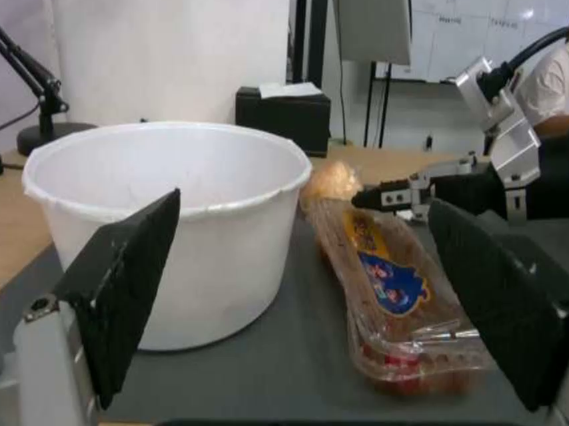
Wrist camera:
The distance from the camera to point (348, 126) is 3.00 m.
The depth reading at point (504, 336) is 0.09 m.
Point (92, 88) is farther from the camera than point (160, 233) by 0.65 m.
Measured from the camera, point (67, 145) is 0.30 m away.
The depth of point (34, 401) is 0.06 m.
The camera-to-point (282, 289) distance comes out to 0.32 m.
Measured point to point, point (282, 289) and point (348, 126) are 2.82 m apart.
